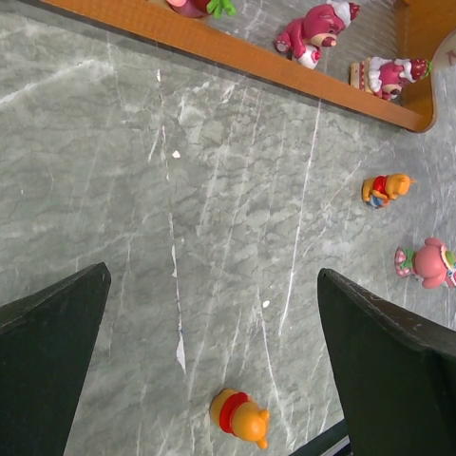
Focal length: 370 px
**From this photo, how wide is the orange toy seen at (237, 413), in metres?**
0.026 metres.

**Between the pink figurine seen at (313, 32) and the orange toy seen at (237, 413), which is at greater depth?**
The pink figurine.

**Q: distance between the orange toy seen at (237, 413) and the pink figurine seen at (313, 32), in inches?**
12.0 inches.

